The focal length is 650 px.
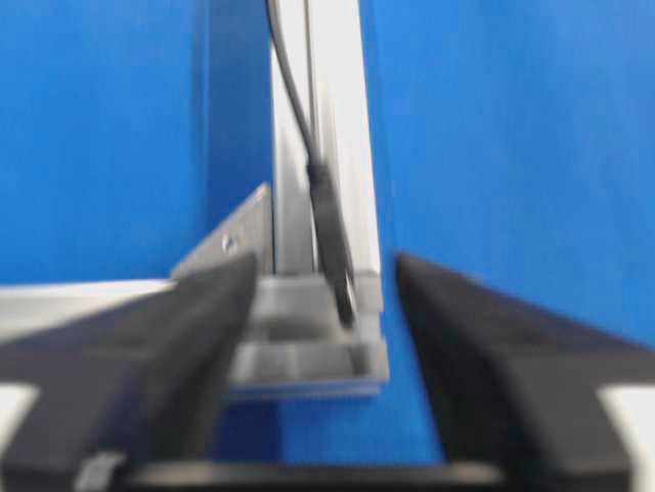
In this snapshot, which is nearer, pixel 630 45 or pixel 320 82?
pixel 320 82

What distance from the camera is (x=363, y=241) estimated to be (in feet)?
0.66

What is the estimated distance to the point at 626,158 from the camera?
24.0 centimetres

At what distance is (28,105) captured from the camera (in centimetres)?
23.5

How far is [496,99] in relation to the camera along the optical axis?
24.6cm

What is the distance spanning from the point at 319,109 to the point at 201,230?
0.06m

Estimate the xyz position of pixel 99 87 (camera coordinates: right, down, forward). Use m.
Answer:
(-0.079, -0.056, 0.239)

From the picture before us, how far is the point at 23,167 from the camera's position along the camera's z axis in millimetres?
225

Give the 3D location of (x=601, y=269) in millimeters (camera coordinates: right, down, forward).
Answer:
(98, 9, 223)

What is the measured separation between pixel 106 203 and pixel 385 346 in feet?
0.35

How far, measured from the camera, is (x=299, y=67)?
8.64 inches

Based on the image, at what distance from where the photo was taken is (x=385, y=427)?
0.655 feet

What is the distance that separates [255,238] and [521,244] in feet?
0.31

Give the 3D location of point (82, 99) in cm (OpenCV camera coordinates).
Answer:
(-8.5, -5.2, 23.6)

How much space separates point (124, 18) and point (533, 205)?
16.9 cm

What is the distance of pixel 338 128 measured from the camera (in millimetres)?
212

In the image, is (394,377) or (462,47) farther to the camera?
(462,47)

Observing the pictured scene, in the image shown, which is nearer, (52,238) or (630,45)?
(52,238)

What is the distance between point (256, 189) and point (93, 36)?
0.295 feet

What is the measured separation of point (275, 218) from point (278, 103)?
4.1 cm

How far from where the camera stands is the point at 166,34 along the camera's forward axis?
0.817 feet
